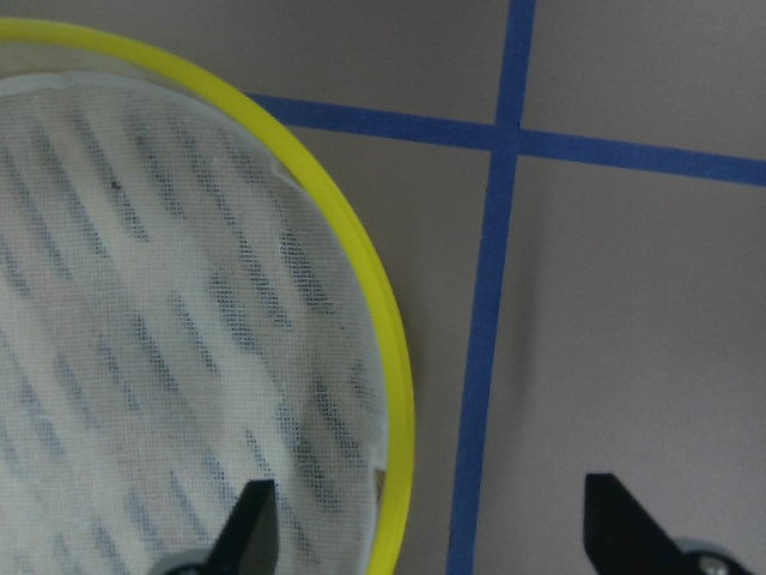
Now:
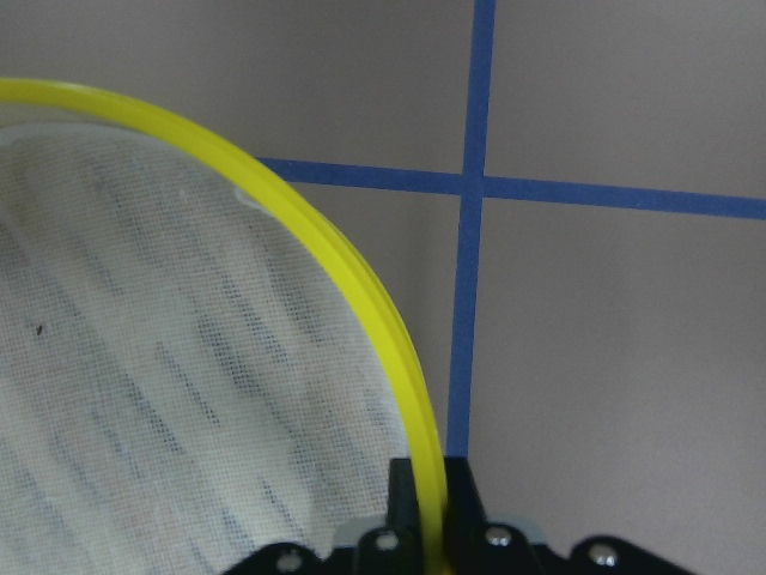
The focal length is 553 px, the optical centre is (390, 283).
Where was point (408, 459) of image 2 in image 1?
moved
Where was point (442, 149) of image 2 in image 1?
[472, 93]
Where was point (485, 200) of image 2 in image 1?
[520, 158]
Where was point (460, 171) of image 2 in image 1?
[491, 122]
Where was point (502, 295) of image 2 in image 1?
[534, 273]
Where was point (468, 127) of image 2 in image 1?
[505, 68]
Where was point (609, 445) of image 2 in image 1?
[653, 461]
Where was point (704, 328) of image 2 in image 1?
out of view
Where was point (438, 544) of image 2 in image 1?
moved
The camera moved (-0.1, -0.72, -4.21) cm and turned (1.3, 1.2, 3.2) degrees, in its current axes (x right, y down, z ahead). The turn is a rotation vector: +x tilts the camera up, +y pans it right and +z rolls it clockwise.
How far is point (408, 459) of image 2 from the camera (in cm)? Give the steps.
Match in image 1: it moved, so can't triangulate
Estimated depth ≈ 15.4 cm
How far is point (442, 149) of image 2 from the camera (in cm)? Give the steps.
Match in image 1: (472, 93)
Lens distortion: small
Corrected for the turn = (472, 93) rotated by (-1.3, -1.2, -3.2) degrees = (449, 104)
Disparity in y = 104 - 149 = -45 px
Pixels from centre = 104 - 283 = -179 px
Depth = (focal length × move down - pixels from centre × move ahead) / disparity = (553 × (-0.72) - (-179) × (-4.21)) / (-45) = (-398.16 - 753.59) / (-45) = -1151.75 / (-45) = 25.6 cm
